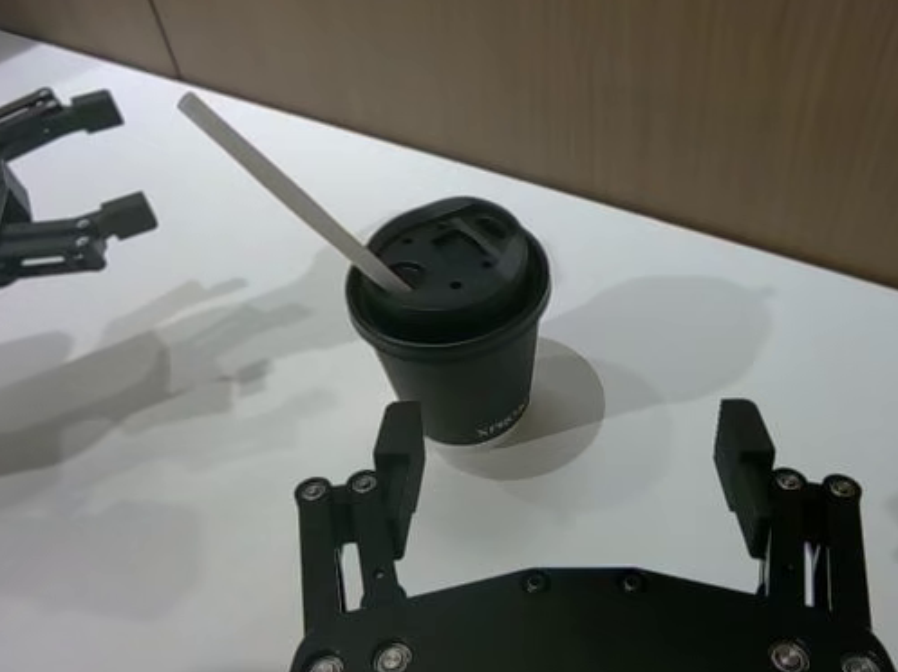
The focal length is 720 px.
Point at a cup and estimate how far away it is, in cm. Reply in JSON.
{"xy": [456, 331], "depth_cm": 28.2}
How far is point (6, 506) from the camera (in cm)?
33.0
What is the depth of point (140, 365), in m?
0.396
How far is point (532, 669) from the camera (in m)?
0.099
